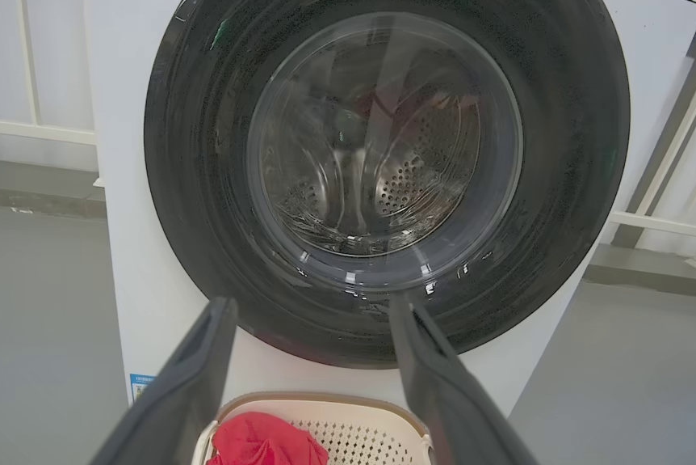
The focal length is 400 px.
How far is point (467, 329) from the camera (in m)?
0.457
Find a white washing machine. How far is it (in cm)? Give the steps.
Location: (374, 114)
Opposite edges: (105, 183), (633, 183)
Span in pixels = 633 − 105 = 528 px
Actual span ≈ 56.8 cm
Distance from the camera = focal length × actual span ÷ span in pixels = 400 × 56.8 ÷ 528 = 43.0 cm
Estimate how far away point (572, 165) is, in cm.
38.0
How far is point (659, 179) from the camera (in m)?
1.278
